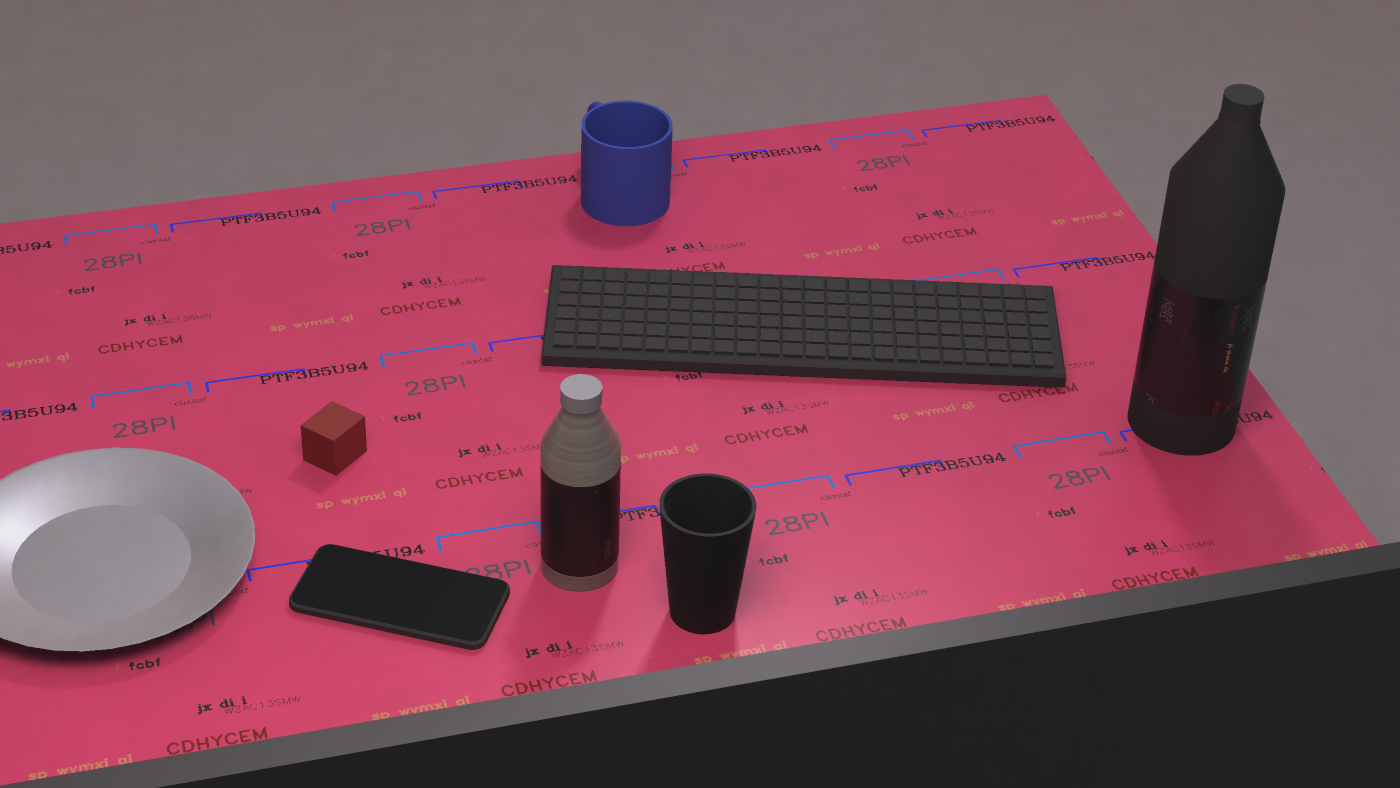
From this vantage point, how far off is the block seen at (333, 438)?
1.99 m.
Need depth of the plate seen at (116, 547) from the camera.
1.93 m.
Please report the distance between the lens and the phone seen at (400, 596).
1.89 m.
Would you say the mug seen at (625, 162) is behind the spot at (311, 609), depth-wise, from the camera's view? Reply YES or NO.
YES.
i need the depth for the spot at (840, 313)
2.18 m.
